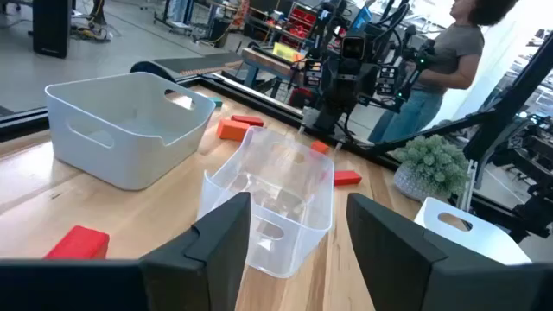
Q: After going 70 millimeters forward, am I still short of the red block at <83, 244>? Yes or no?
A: Yes
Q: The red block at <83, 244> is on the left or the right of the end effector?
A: Left
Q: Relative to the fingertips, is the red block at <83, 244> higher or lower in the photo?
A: Lower
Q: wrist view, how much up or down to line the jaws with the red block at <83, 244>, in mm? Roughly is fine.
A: 85 millimeters down
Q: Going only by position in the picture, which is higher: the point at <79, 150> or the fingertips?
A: The point at <79, 150>
